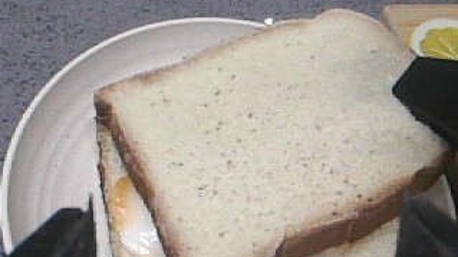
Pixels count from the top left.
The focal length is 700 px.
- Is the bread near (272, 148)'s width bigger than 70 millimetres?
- yes
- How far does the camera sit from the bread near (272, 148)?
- about 290 millimetres
